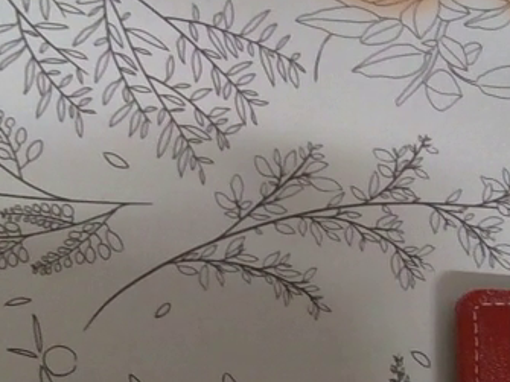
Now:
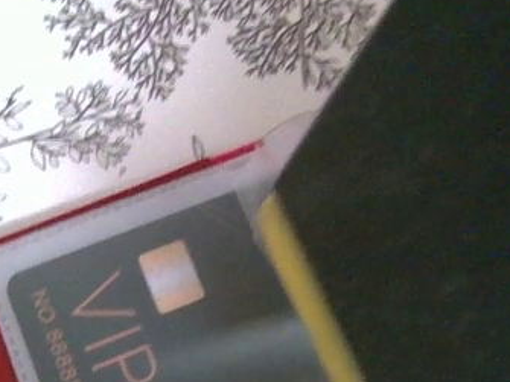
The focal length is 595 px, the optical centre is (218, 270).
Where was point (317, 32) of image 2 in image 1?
out of view
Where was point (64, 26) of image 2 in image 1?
out of view
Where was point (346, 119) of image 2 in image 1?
moved
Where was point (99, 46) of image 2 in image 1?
out of view
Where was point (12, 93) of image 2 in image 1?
out of view
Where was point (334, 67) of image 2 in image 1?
out of view
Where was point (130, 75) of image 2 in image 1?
out of view
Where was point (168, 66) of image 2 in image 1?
out of view
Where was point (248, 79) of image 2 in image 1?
out of view
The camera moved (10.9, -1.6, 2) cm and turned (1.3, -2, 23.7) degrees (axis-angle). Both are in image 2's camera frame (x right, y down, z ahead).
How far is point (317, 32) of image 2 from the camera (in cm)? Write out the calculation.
Match in image 1: out of view, so can't triangulate
Depth by eye: about 12.1 cm
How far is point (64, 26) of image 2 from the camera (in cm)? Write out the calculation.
Match in image 1: out of view, so can't triangulate
Depth by eye: about 12.0 cm
